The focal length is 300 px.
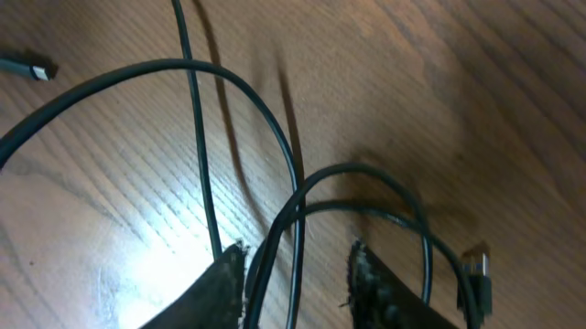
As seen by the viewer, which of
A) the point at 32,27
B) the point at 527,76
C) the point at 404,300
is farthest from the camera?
the point at 32,27

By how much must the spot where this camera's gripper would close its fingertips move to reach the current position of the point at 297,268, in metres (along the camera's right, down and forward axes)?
(0.004, 0.026, 0.076)

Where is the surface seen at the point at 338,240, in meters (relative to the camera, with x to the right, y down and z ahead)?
(0.027, 0.044, 0.169)

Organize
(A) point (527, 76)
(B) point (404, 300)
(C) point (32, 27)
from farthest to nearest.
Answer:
1. (C) point (32, 27)
2. (A) point (527, 76)
3. (B) point (404, 300)

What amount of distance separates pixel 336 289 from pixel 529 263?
0.347ft

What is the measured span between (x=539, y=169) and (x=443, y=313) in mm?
94

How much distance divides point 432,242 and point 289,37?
0.142 meters

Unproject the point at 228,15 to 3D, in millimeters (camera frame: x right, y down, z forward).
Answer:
(-37, -88, 176)

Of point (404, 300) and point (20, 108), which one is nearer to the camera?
point (404, 300)

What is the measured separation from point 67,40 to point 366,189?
0.207m

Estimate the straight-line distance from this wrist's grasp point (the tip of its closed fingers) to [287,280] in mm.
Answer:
84

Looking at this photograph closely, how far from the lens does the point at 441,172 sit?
0.164 metres

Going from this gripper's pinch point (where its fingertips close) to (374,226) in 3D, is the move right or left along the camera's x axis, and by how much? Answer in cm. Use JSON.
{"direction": "right", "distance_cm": 4.8}

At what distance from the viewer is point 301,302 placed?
17.1 centimetres

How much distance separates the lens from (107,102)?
0.600 feet

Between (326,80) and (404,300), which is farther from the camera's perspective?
(326,80)

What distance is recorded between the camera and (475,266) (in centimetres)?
16.2

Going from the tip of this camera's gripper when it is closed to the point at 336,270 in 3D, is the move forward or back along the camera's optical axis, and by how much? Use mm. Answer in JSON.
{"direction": "forward", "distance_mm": 75}

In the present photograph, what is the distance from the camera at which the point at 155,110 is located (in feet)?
0.590

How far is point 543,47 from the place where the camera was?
0.524 ft

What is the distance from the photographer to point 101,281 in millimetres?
183

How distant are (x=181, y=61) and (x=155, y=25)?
0.099 ft

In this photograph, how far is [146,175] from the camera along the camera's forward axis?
18.0cm

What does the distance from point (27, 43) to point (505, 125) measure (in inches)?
11.53

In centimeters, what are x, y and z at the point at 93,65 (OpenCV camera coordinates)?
(-12.3, -6.1, 18.4)

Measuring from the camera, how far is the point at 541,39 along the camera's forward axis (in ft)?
0.525

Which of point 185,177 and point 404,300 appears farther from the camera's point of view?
point 185,177
